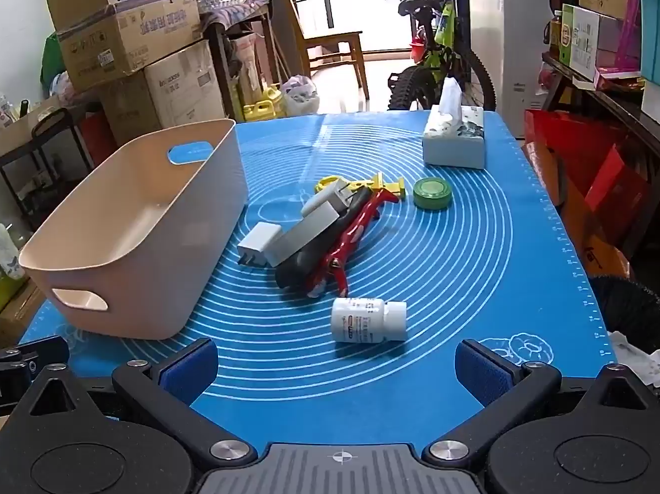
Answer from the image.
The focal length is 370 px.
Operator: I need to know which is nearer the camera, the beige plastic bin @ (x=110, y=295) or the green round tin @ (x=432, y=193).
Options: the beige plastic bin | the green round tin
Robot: the beige plastic bin
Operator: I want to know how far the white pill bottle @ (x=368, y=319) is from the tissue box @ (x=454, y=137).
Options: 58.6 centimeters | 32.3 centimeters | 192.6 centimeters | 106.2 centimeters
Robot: 32.3 centimeters
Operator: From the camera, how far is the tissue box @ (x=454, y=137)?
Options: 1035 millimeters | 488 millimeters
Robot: 488 millimeters
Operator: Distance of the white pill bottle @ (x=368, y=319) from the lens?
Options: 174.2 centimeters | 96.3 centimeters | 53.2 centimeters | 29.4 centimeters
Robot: 29.4 centimeters
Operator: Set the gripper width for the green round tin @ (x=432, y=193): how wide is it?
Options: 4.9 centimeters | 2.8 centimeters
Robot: 4.9 centimeters
